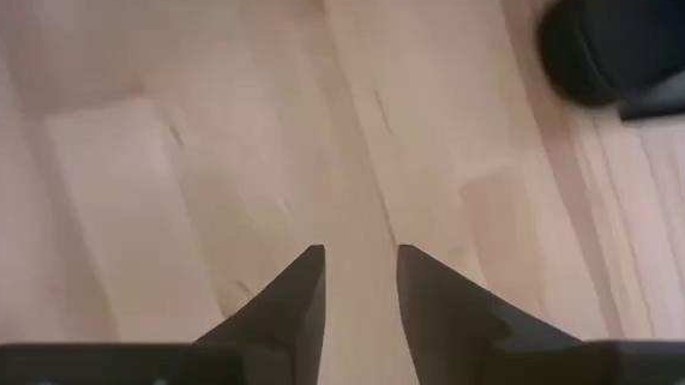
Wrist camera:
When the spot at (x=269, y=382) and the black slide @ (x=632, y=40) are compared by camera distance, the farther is the black slide @ (x=632, y=40).
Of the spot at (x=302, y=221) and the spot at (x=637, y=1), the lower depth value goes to the spot at (x=302, y=221).
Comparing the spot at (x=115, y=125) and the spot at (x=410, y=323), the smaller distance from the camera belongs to the spot at (x=410, y=323).
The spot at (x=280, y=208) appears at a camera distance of 7 in.
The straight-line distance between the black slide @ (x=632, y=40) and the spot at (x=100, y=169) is 11 in.
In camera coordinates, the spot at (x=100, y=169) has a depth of 6 in.
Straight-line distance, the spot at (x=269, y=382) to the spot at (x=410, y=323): 2 in.
